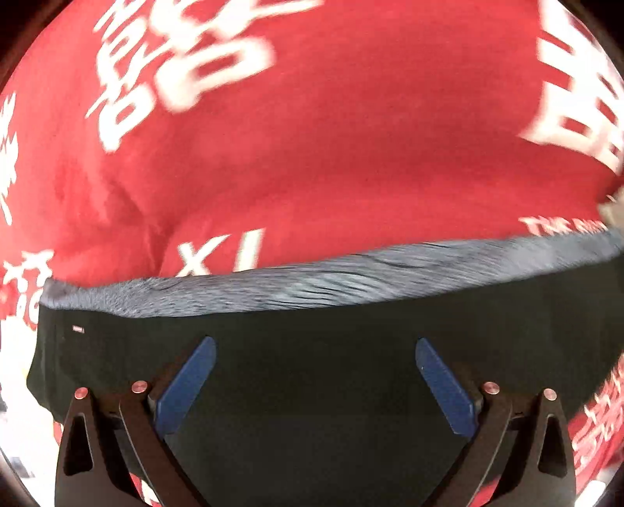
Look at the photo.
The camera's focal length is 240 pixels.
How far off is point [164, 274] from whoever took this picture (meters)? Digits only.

0.212

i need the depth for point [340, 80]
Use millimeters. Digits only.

102

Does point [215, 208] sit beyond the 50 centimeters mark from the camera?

No.

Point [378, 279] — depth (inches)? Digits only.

6.1

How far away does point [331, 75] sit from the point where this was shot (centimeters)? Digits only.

9.9

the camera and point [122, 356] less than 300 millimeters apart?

Yes.

